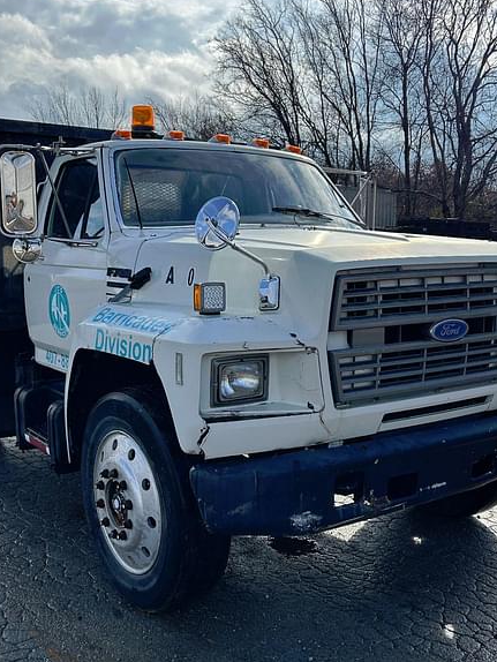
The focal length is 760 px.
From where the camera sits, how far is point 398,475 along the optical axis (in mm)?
3439

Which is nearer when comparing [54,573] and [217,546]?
[217,546]

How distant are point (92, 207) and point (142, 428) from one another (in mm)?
1758

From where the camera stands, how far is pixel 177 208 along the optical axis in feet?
14.8

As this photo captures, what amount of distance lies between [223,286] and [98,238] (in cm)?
141

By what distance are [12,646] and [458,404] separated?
2459mm

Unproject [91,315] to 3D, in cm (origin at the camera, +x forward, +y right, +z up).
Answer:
(417, -87, 9)

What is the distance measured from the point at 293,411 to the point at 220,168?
6.99 feet

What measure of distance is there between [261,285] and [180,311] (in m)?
0.43

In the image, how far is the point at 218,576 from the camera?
141 inches

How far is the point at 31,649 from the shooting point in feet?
11.2

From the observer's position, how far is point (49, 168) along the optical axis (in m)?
5.13

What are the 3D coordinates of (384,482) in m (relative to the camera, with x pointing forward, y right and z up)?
(3.40, 0.61, -0.69)

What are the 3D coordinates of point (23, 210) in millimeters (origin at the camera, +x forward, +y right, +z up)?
(4561, -1359, 727)

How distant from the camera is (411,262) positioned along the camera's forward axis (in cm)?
349

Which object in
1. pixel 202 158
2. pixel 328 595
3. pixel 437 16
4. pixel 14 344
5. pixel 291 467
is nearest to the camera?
pixel 291 467

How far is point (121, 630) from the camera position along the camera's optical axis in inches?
141

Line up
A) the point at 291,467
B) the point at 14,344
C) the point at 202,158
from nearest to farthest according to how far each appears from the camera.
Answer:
the point at 291,467 → the point at 202,158 → the point at 14,344

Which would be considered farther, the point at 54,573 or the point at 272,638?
the point at 54,573

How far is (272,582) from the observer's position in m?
4.11

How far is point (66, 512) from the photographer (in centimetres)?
522

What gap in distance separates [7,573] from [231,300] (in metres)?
2.12

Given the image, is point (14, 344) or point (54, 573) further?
point (14, 344)
